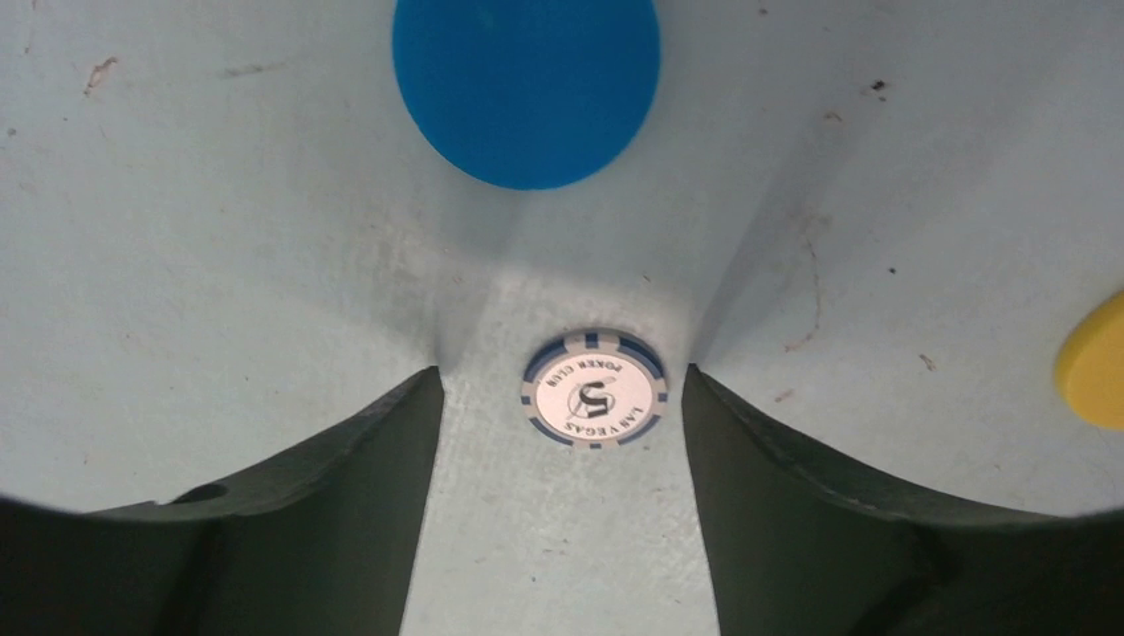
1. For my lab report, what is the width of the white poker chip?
about 0.039m
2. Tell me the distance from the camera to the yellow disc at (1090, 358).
about 0.144m
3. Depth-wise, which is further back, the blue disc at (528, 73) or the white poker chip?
the white poker chip
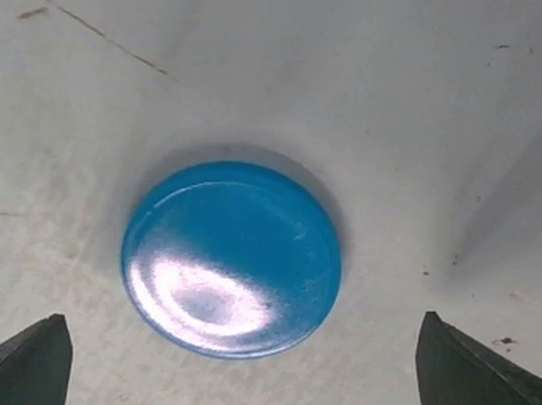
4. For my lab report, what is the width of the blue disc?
about 0.049m
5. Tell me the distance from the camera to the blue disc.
about 0.152m
